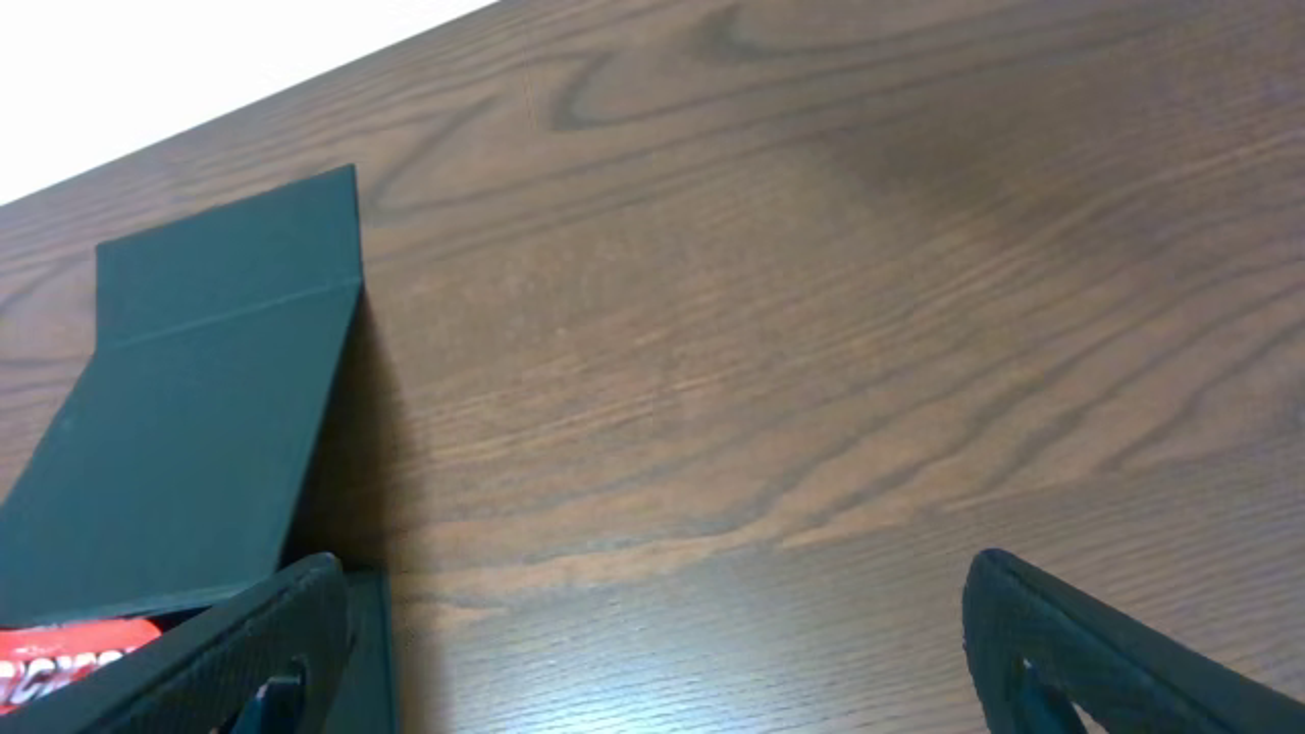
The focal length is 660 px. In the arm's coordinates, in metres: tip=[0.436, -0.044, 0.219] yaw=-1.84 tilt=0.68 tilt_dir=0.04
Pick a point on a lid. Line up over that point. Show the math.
Lid: pixel (147, 510)
Spot straight below the gripper: (763, 537)
Offset right in the picture ≈ -0.297 m
Offset up in the picture ≈ 0.008 m
Picture right, in the arm's axes = (cos(yaw), sin(yaw)) = (cos(-1.84), sin(-1.84)) = (-0.266, -0.964)
Picture up, in the arm's axes = (-sin(yaw), cos(yaw)) = (0.964, -0.266)
Move = offset right × picture right + offset up × picture up = -0.297 × (-0.266, -0.964) + 0.008 × (0.964, -0.266) = (0.087, 0.284) m
Goal = tip + move = (0.436, -0.044) + (0.087, 0.284) = (0.523, 0.240) m
Distance to move = √(0.087² + 0.284²) = 0.297 m
Lined up before the move (within 0.02 m)? 0.297 ≥ 0.02, so no
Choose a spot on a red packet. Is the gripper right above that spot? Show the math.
Red packet: pixel (51, 655)
Spot straight below the gripper: (763, 537)
Offset right in the picture ≈ -0.326 m
Offset up in the picture ≈ -0.058 m
Picture right, in the arm's axes = (cos(yaw), sin(yaw)) = (cos(-1.84), sin(-1.84)) = (-0.266, -0.964)
Picture up, in the arm's axes = (-sin(yaw), cos(yaw)) = (0.964, -0.266)
Move = offset right × picture right + offset up × picture up = -0.326 × (-0.266, -0.964) + (-0.058) × (0.964, -0.266) = (0.031, 0.330) m
Goal = tip + move = (0.436, -0.044) + (0.031, 0.330) = (0.467, 0.286) m
Distance to move = √(0.031² + 0.330²) = 0.331 m
Lined up (within 0.02 m)? 0.331 ≥ 0.02, so no
